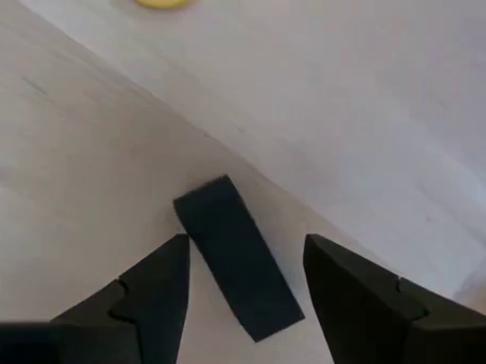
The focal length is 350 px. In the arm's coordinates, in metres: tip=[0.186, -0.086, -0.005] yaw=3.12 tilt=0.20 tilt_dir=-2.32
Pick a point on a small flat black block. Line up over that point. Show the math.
Small flat black block: pixel (237, 257)
Where the gripper would land: (250, 246)
Offset right in the image ~ -0.004 m
Offset up in the image ~ -0.004 m
Image right, in the arm's axes = (cos(yaw), sin(yaw)) = (cos(3.12), sin(3.12)) = (-1.000, 0.022)
Image up, in the arm's axes = (-sin(yaw), cos(yaw)) = (-0.022, -1.000)
Move = offset right * image right + offset up * image up = -0.004 * (-1.000, 0.022) + (-0.004) * (-0.022, -1.000) = (0.004, 0.004) m
Target = tip + move = (0.186, -0.086) + (0.004, 0.004) = (0.190, -0.082) m
Length of the move = sqrt(0.004**2 + 0.004**2) = 0.006 m
Lined up before the move (within 0.02 m)? 0.006 < 0.02, so yes
